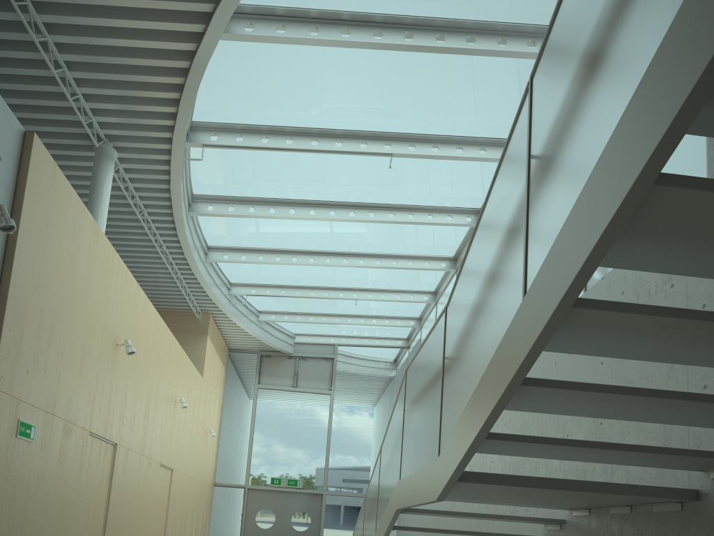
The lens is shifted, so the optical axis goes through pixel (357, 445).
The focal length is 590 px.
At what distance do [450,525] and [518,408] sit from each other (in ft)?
22.6

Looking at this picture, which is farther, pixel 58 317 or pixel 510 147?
pixel 58 317

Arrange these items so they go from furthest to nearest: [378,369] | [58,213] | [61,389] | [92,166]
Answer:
[378,369] → [92,166] → [61,389] → [58,213]

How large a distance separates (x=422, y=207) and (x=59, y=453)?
6.30m

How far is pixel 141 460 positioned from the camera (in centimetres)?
835

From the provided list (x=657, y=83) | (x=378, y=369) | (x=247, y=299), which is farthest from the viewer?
(x=378, y=369)

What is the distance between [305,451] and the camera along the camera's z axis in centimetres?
1526

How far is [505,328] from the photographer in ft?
8.35

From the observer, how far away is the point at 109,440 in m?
6.99

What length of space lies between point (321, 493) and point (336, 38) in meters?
10.8

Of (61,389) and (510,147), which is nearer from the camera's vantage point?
(510,147)

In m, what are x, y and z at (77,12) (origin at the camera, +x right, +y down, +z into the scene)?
(-2.32, -3.60, 4.92)

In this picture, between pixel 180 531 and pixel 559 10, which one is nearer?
pixel 559 10

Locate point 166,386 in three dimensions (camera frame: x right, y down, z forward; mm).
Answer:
(-3013, -934, 9358)

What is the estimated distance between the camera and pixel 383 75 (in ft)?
20.6

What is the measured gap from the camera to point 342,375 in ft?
51.3

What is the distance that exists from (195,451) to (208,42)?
8.12 meters

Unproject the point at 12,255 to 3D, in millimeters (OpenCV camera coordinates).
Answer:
(-2619, -1443, 4509)

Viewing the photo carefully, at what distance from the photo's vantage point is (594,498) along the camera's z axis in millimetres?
3884

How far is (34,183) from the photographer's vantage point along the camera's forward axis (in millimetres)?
4720

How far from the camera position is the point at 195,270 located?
33.1 ft

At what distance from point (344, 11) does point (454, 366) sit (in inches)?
163

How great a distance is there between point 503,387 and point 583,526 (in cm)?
301
